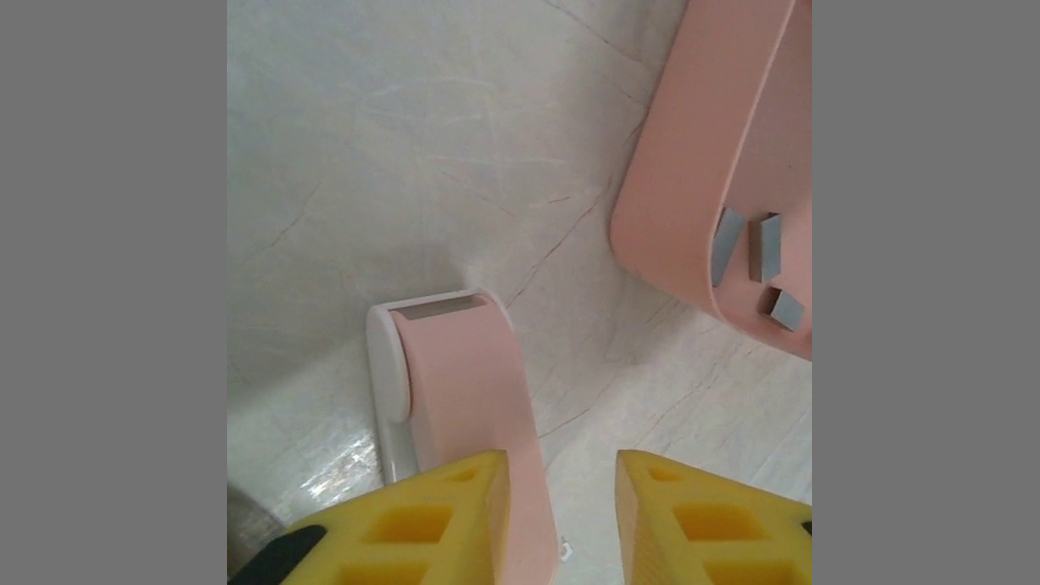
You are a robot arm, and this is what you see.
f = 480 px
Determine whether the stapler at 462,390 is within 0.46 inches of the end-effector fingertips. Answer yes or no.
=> No
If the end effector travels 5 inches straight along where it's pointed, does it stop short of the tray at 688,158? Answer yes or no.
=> No
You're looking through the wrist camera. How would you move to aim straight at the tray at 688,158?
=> Right by 1.3 inches and up by 2.0 inches
